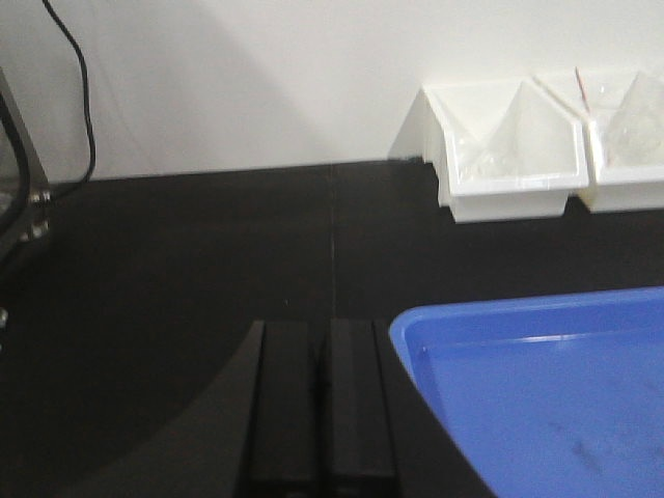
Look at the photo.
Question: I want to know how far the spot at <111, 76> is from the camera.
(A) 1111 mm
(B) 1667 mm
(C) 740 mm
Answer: (C) 740 mm

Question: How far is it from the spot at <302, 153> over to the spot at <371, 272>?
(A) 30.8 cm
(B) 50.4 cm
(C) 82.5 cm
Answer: (A) 30.8 cm

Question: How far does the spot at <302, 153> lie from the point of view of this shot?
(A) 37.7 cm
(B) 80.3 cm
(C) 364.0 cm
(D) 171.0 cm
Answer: (B) 80.3 cm

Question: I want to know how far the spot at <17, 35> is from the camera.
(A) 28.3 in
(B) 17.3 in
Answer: (A) 28.3 in

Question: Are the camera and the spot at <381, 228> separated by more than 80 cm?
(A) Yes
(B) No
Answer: (B) No

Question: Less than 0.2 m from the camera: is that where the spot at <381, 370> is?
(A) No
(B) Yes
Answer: (B) Yes

